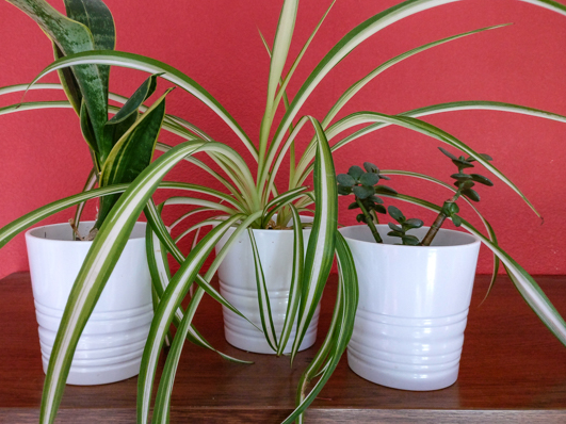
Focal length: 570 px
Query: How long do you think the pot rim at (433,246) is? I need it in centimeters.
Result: 13.2 cm.
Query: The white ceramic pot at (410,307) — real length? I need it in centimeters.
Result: 14.0 cm.
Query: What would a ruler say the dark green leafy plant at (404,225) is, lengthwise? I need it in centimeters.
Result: 14.0 cm.
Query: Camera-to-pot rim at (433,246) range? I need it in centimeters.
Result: 48.7 cm.
